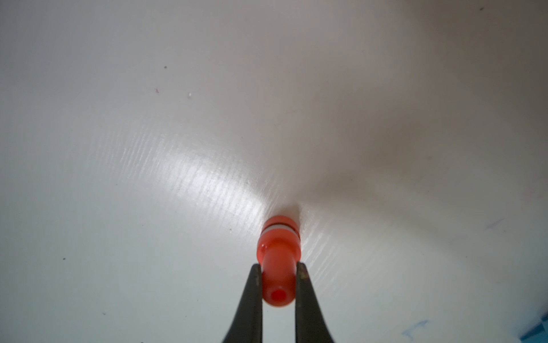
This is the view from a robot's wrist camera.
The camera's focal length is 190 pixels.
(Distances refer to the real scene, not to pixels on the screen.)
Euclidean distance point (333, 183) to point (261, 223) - 0.052m
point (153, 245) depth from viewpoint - 0.129m
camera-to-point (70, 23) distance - 0.092m
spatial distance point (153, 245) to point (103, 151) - 0.063m
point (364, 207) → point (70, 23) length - 0.182m
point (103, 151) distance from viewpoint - 0.110m
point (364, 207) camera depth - 0.124m
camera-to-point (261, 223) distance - 0.127m
